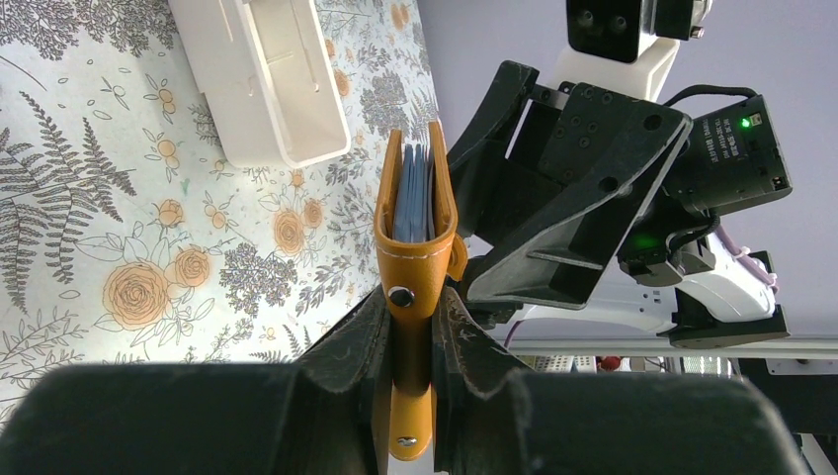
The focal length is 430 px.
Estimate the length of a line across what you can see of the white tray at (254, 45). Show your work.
True size ≈ 10.7 cm
Opposite edges: (203, 92), (329, 58)
Size in the image = √((329 − 203)² + (92 − 58)²) = 131 px
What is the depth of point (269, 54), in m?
0.369
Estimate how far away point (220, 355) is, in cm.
30.7
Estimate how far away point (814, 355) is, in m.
0.705
